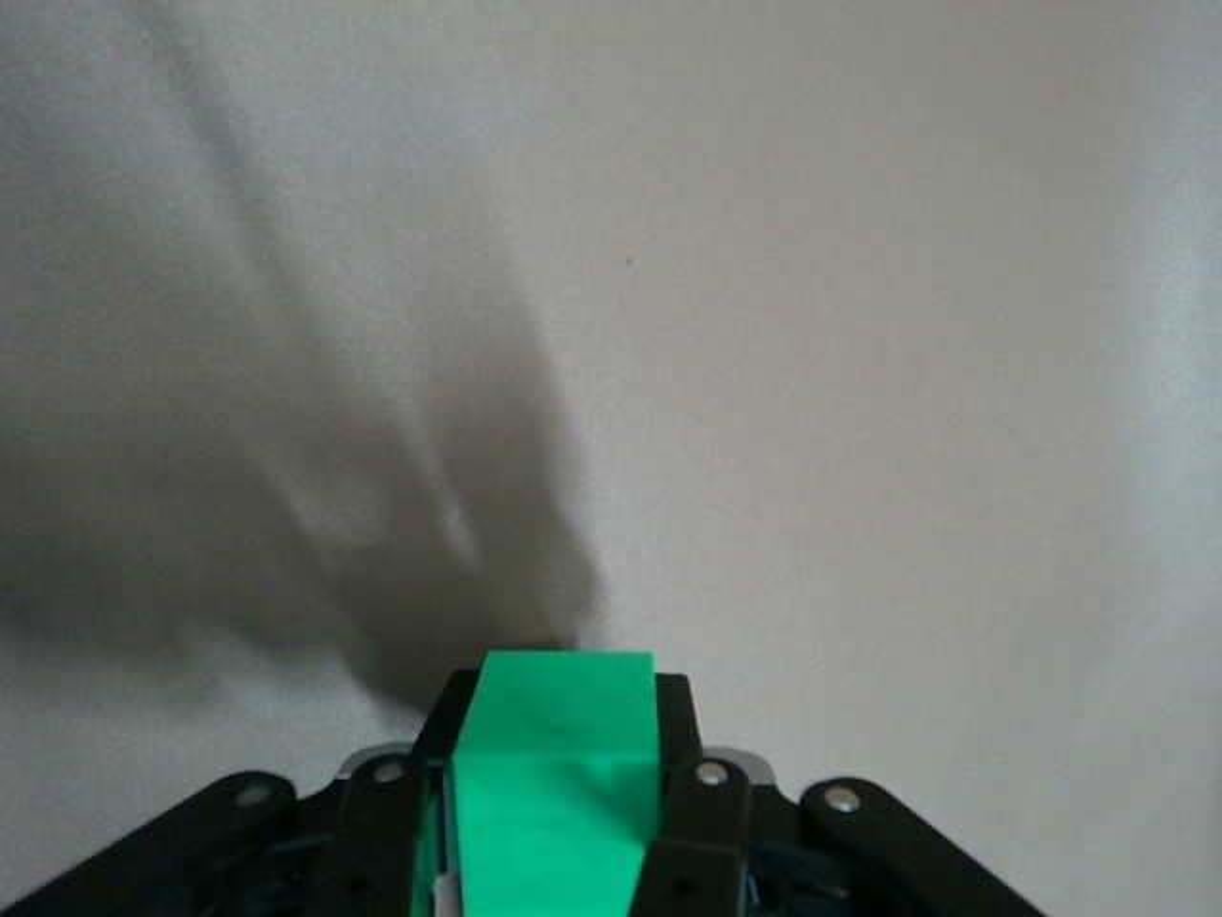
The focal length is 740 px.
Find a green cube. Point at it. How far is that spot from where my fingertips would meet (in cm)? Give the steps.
Where the fingertips would meet: pixel (570, 746), depth: about 16.4 cm
Green cube: pixel (558, 765), depth: about 12.1 cm
Ahead = object depth - fingertip depth = 12.1 - 16.4 = -4.3 cm
Right of the fingertips: about 0.1 cm
Down from the fingertips: about -1.3 cm
Straight-line distance = sqrt(ahead^2 + right^2 + down^2) = sqrt((-4.3)^2 + 0.1^2 + (-1.3)^2) = 4.5 cm
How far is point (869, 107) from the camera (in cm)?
16.0
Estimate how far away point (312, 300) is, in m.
0.126
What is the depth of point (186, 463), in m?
0.127
